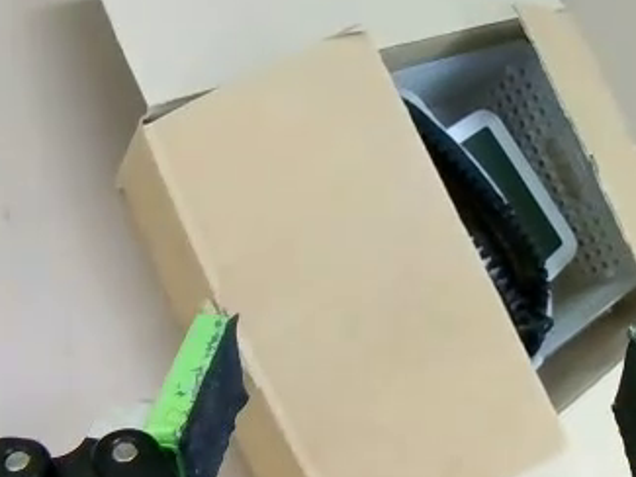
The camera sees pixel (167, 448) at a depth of 4.2 inches.
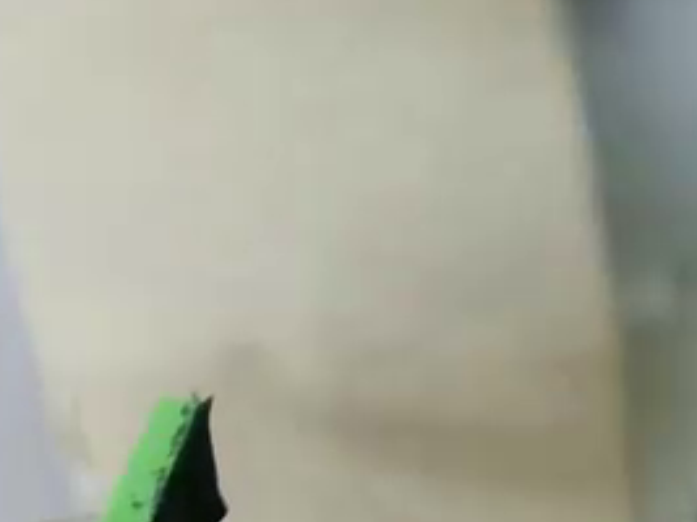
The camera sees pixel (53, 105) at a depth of 7.1 inches.
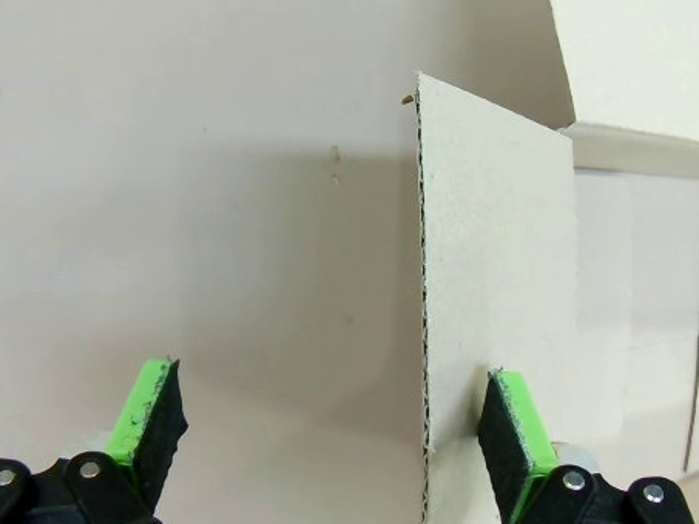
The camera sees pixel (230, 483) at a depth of 11.5 inches.
